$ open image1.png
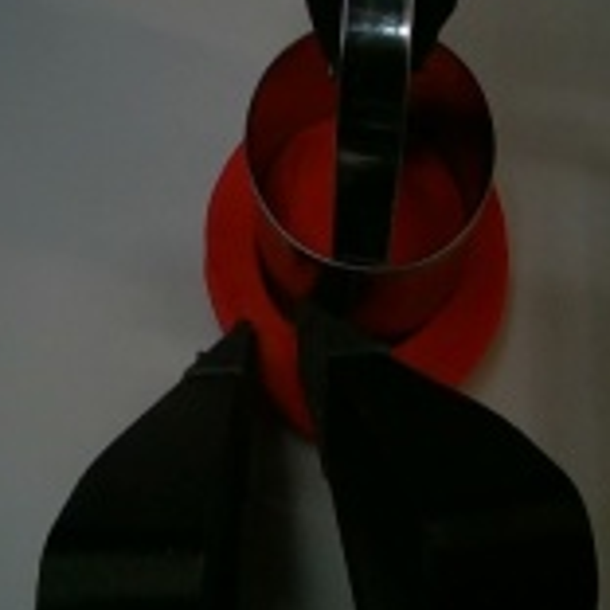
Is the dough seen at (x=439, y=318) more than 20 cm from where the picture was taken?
nope
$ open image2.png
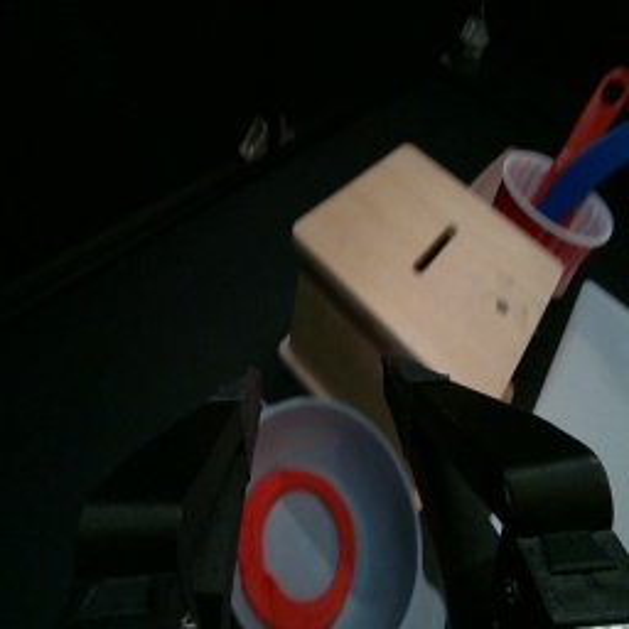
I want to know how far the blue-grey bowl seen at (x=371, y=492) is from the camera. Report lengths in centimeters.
27.4 cm
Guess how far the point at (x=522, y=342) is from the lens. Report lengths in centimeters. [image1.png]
15.4 cm
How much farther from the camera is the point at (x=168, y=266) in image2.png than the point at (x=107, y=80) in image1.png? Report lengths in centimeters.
21.1 cm
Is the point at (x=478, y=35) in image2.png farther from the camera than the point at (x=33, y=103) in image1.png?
yep
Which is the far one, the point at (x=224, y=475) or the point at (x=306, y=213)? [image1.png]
the point at (x=306, y=213)
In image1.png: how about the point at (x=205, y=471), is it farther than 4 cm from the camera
yep
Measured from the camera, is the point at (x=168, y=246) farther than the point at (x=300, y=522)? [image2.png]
yep
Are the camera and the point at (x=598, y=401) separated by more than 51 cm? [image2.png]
nope
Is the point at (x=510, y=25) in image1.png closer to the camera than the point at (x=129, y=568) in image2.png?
nope
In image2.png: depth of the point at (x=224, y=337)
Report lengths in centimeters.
36.3 cm
